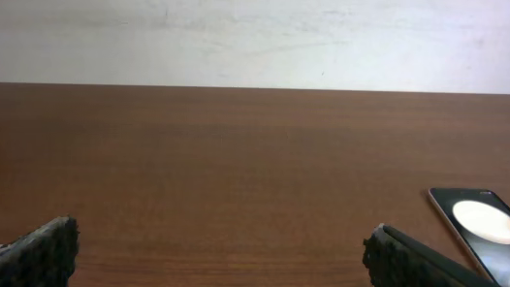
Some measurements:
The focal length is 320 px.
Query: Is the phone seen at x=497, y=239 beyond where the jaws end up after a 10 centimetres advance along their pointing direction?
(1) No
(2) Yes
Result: 2
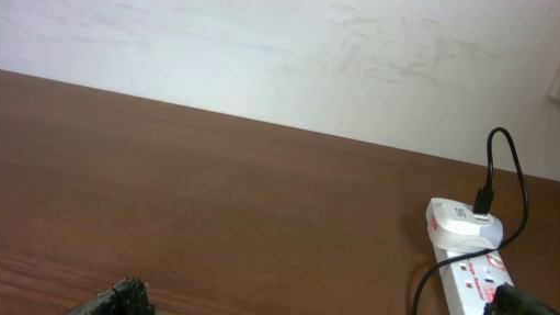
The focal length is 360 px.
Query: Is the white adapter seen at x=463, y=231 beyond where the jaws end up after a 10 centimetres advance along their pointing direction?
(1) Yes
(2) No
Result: 1
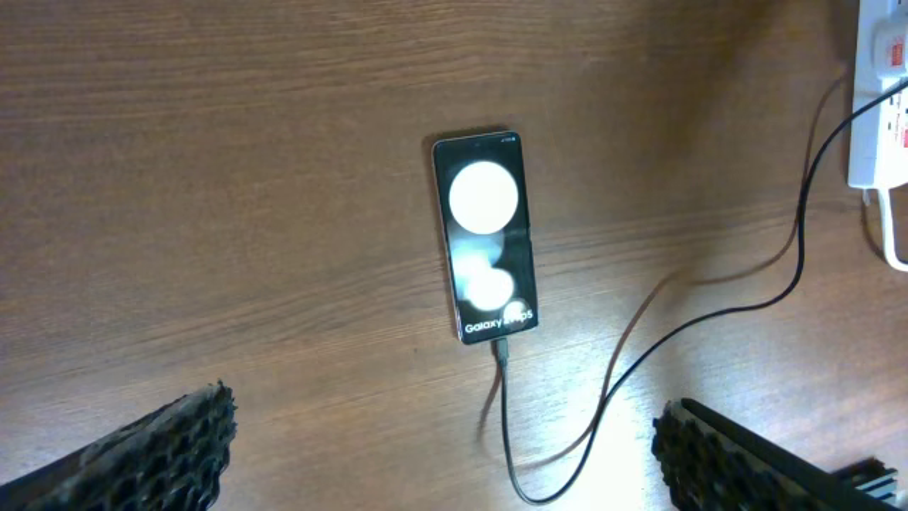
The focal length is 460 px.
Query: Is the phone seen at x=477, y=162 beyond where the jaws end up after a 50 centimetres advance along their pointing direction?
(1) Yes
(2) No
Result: 2
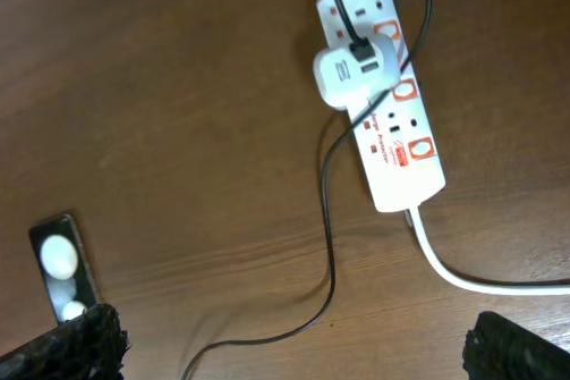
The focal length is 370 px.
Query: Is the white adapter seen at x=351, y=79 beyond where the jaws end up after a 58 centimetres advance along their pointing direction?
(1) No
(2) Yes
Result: 1
